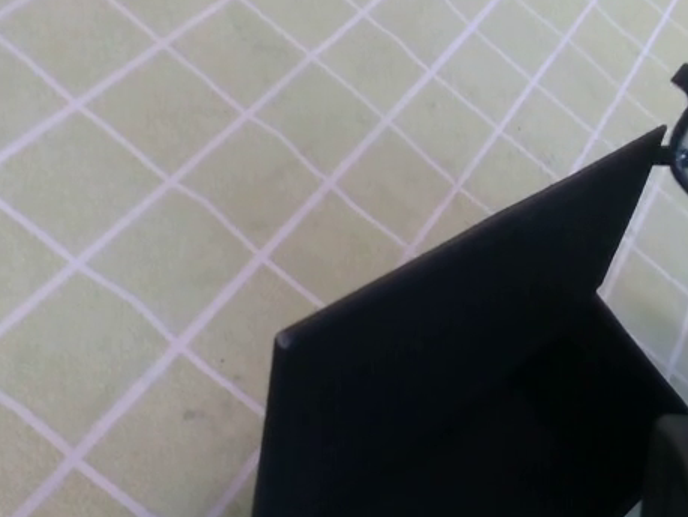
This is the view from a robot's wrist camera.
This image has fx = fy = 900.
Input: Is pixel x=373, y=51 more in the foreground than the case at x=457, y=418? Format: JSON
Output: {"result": false}
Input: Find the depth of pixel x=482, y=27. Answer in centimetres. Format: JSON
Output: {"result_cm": 43.9}
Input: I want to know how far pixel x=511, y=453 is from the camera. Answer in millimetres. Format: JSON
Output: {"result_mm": 296}
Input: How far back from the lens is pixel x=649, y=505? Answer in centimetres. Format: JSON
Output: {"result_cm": 11.0}
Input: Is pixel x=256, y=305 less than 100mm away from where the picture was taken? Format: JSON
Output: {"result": false}
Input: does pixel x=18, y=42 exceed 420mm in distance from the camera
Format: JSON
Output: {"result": false}
